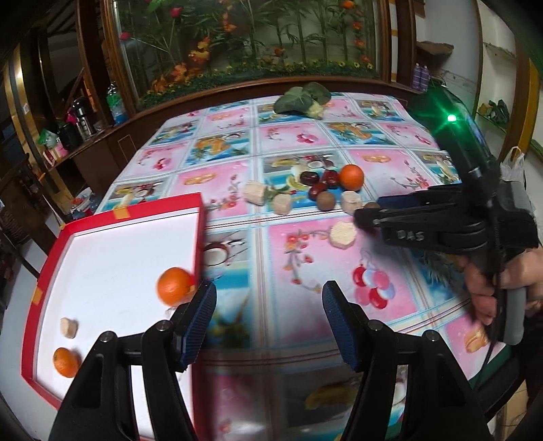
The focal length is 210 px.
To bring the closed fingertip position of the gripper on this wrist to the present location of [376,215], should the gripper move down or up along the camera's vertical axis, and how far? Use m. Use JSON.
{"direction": "up", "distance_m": 0.047}

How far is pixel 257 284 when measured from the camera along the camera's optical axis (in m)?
0.180

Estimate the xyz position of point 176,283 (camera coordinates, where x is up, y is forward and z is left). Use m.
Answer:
(-0.043, 0.151, 0.073)

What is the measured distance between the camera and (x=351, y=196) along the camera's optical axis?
0.719ft

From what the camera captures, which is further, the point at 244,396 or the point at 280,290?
the point at 280,290

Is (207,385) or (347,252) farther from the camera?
(347,252)

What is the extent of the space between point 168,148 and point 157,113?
993 millimetres

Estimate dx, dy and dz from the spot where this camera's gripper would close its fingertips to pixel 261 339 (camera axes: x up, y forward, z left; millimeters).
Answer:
(-50, 16, 6)

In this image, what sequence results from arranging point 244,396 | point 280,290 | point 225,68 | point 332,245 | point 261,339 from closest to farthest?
1. point 244,396
2. point 261,339
3. point 280,290
4. point 332,245
5. point 225,68

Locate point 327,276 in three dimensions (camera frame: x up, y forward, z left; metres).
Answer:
(-0.041, 0.178, -0.051)

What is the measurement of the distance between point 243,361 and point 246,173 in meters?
0.245

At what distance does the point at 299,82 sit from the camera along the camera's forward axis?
1043 mm

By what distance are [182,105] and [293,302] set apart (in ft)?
4.423

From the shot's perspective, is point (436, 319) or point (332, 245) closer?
point (436, 319)

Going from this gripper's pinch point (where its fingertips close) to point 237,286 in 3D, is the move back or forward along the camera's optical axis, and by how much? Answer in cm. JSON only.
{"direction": "forward", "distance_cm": 5.1}

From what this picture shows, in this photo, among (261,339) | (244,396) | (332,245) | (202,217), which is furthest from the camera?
(202,217)

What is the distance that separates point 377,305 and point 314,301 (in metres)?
0.055

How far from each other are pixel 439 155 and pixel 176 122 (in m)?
0.699

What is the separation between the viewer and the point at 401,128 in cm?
39.4

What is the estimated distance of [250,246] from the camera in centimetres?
21.0

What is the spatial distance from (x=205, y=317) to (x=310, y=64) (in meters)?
1.474

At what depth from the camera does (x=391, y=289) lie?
15.8 centimetres

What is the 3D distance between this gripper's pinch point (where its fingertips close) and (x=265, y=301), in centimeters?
4.6

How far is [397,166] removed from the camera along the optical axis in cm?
28.2

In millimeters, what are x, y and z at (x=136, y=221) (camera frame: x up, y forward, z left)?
(11, 243, 180)

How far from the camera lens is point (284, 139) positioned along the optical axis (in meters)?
0.368

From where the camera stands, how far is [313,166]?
0.295 metres
